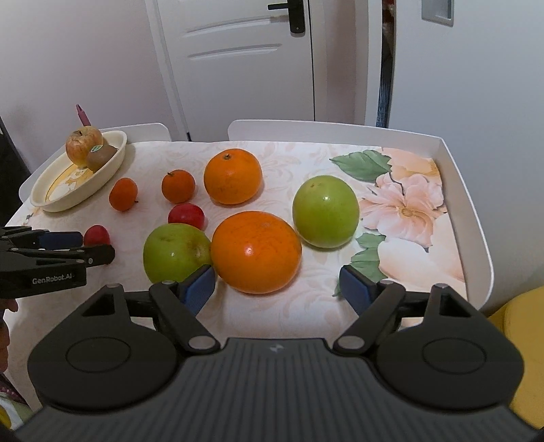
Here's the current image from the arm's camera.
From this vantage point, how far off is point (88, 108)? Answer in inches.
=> The range from the camera to point (88, 108) is 31.0 in.
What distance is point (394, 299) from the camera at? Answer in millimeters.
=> The z-distance from the camera to point (394, 299) is 79 mm.
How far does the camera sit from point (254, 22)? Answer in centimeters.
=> The range from the camera to point (254, 22) is 89.8 cm.
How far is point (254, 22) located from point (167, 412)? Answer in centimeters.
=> Straight-line distance, point (254, 22) to point (167, 412): 123.0 cm.
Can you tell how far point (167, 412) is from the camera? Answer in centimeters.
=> Relative to the camera, point (167, 412) sits at a depth of 3.2 cm.
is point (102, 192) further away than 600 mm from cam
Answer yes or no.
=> No.
